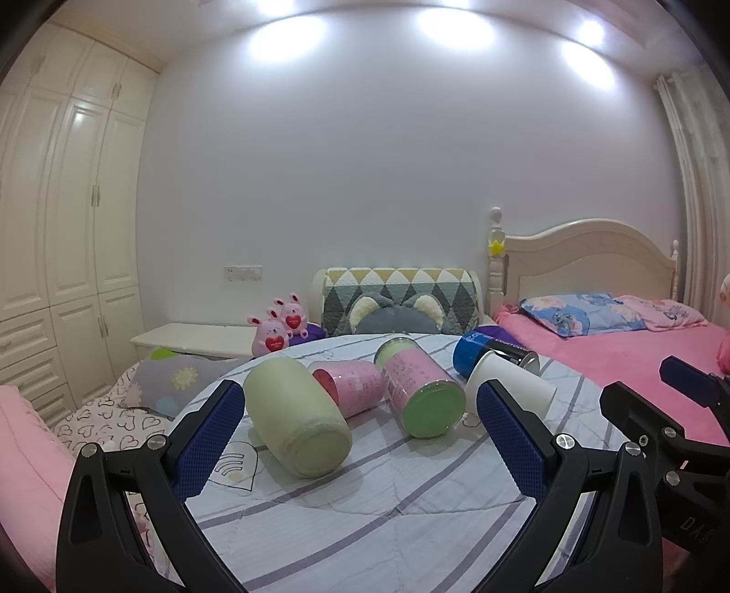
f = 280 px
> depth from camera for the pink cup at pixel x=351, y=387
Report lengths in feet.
0.9
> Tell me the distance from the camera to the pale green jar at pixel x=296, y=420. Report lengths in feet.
0.6
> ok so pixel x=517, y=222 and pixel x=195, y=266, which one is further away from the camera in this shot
pixel x=195, y=266
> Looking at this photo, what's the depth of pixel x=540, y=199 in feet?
3.8
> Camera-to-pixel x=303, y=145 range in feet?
4.1
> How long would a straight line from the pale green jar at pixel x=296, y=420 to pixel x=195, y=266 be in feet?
5.2
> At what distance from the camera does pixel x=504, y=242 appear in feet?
3.9
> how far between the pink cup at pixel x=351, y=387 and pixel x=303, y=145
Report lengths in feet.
4.4
